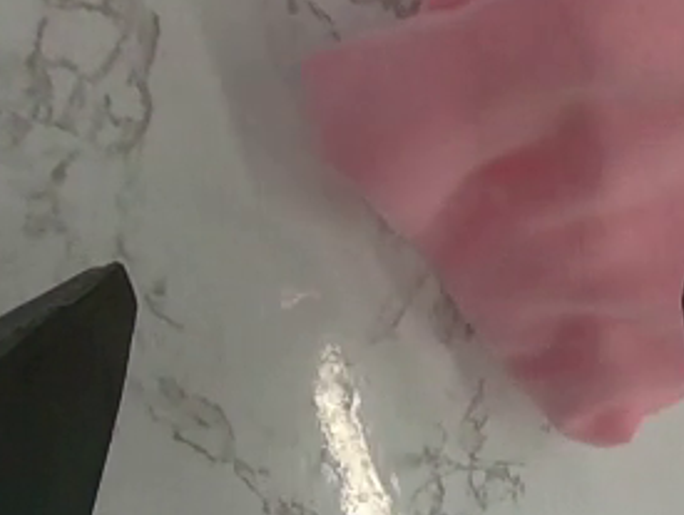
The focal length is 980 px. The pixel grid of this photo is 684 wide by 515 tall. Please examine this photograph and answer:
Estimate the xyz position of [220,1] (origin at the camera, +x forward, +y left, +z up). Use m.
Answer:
(0.228, 0.029, 0.061)

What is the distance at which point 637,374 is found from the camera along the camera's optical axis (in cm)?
21.6

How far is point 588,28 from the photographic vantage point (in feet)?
0.586

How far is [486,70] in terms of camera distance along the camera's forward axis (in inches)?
7.50

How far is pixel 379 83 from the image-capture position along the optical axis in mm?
202

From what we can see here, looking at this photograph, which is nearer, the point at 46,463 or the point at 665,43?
the point at 46,463

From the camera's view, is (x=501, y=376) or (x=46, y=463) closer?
(x=46, y=463)

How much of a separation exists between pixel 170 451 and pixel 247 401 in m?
0.019

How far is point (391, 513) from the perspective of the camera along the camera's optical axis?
0.233 metres

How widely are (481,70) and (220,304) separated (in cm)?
8.0

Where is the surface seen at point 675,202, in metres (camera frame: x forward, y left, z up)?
(0.196, -0.069, 0.011)

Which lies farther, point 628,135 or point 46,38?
point 46,38

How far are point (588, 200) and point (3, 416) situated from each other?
12.5 centimetres

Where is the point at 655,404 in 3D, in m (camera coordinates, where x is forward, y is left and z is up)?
(0.223, -0.072, -0.034)

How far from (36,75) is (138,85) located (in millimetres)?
22

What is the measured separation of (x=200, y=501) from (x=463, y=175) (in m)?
0.091

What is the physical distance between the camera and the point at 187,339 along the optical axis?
0.221m

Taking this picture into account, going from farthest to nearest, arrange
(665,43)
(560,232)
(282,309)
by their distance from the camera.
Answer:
(282,309)
(560,232)
(665,43)

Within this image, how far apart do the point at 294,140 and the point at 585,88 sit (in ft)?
0.247

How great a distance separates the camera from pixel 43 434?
119mm

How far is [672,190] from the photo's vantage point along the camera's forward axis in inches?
7.63

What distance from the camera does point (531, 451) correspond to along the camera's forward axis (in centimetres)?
24.5

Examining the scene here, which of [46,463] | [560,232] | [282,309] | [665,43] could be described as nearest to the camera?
[46,463]
